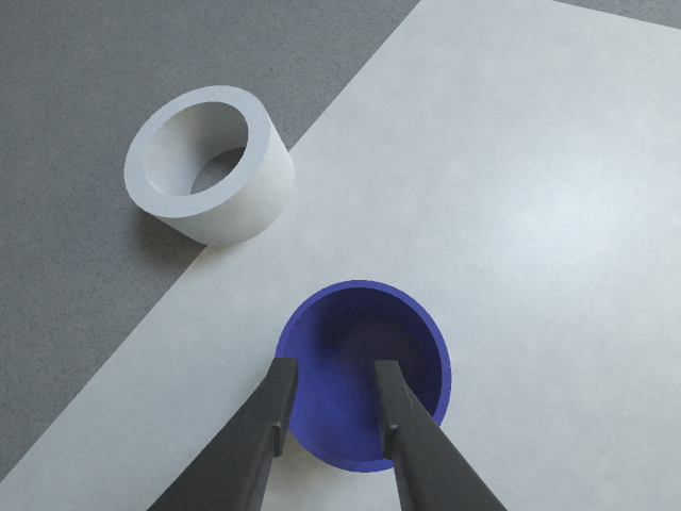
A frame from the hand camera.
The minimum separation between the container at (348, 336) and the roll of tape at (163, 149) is 8.7 cm.
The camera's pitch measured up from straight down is 22 deg.
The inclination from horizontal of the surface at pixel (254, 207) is 90 deg.
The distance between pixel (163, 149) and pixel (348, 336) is 18.9 cm.
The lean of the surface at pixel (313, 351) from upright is 2 deg.
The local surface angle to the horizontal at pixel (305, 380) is 88 deg.
